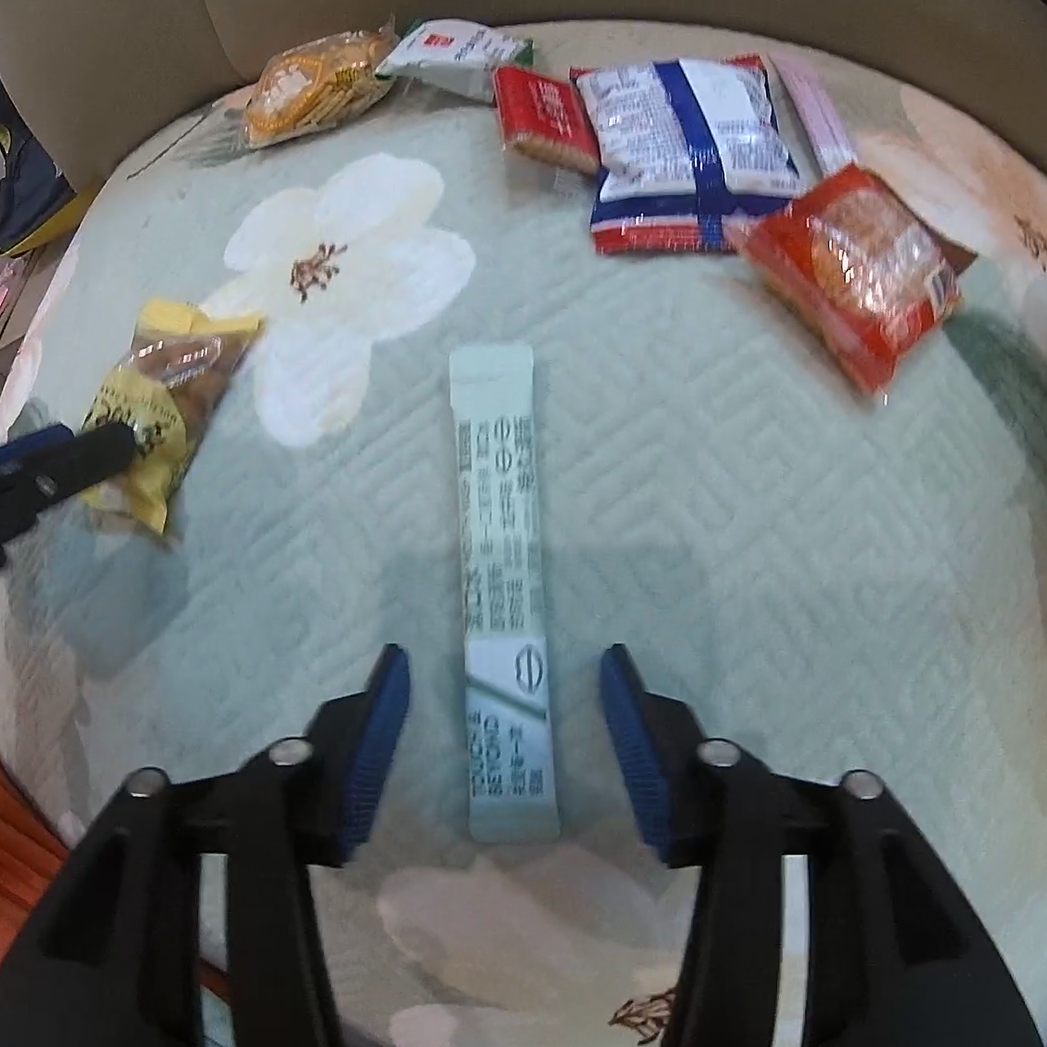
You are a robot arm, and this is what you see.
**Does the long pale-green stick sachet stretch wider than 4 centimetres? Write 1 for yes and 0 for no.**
0

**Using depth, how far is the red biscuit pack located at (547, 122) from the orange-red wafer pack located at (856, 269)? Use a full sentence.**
The distance of the red biscuit pack located at (547, 122) from the orange-red wafer pack located at (856, 269) is about 12.0 centimetres.

